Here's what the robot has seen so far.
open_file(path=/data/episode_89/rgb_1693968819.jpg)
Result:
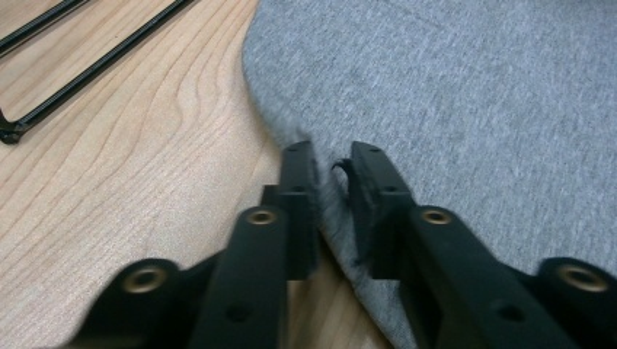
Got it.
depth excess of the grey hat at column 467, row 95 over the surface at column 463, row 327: 2.9 inches
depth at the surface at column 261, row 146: 4.6 inches
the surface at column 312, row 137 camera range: 4.1 inches
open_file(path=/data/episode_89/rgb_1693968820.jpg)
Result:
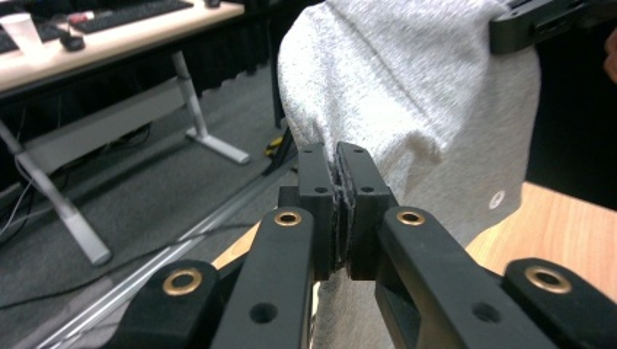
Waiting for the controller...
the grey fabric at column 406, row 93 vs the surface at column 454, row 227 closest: the grey fabric at column 406, row 93
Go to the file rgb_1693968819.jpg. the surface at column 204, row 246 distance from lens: 4.0 inches
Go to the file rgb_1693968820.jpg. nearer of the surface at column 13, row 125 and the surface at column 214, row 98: the surface at column 13, row 125
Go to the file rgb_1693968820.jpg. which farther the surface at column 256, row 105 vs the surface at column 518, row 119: the surface at column 256, row 105
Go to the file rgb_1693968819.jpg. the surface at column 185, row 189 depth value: 4.3 inches
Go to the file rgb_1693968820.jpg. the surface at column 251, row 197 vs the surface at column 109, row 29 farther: the surface at column 251, row 197
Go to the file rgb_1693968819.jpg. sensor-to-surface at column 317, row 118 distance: 4.3 inches
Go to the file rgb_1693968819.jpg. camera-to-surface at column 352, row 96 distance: 4.5 inches
